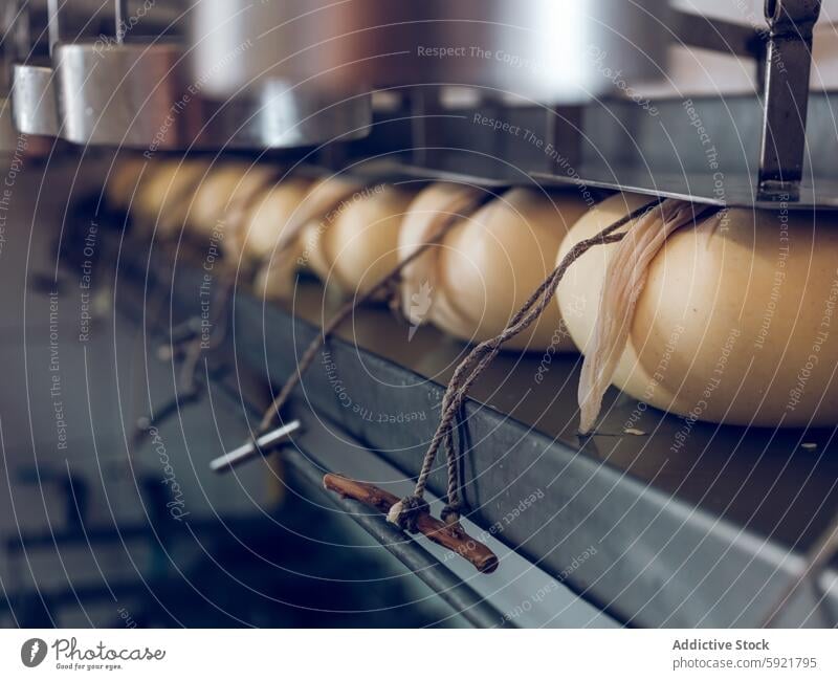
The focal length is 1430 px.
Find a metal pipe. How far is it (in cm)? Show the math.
Pixel: (252, 450)
Endpoints: (212, 469), (299, 423)
Size in pixels = √((299 - 212)² + (469 - 423)²) = 98 px
True size ≈ 7.0 cm
Depth = focal length · true size / size in pixels = 1430 · 7.0 / 98 = 102.1 cm
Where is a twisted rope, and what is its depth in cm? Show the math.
Pixel: (482, 363)
Endpoints: (391, 520), (658, 199)
Size in pixels = √((658 - 391)² + (520 - 199)²) = 418 px
True size ≈ 23.6 cm
Depth = focal length · true size / size in pixels = 1430 · 23.6 / 418 = 80.7 cm
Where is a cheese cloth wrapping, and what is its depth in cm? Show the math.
Pixel: (624, 301)
Endpoints: (580, 431), (666, 200)
Size in pixels = √((666 - 580)² + (431 - 200)²) = 246 px
True size ≈ 13.5 cm
Depth = focal length · true size / size in pixels = 1430 · 13.5 / 246 = 78.5 cm
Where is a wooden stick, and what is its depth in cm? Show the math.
Pixel: (423, 521)
Endpoints: (327, 475), (497, 563)
Size in pixels = √((497 - 327)² + (563 - 475)²) = 191 px
True size ≈ 10.8 cm
Depth = focal length · true size / size in pixels = 1430 · 10.8 / 191 = 80.9 cm
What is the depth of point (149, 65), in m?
0.886
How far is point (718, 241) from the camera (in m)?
0.770
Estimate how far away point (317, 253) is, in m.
1.178
